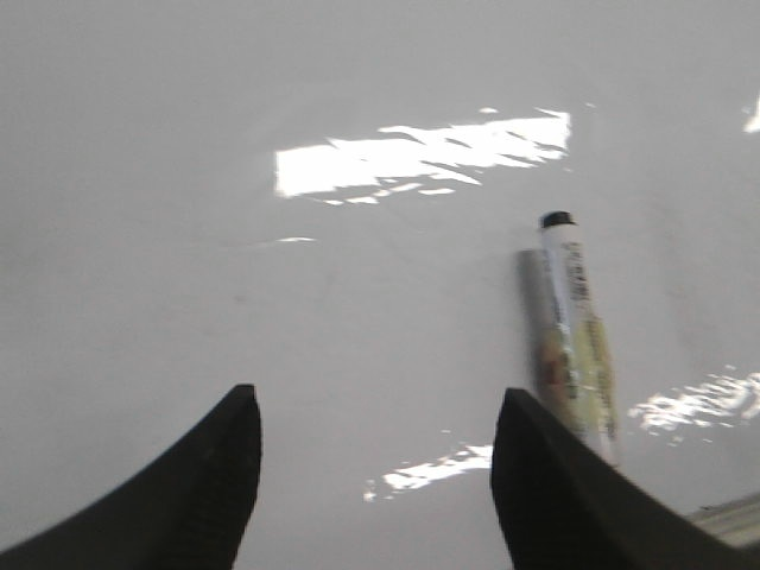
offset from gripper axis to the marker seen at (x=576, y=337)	Right by 3 inches, down by 2 inches.
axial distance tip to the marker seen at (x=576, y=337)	5 inches.
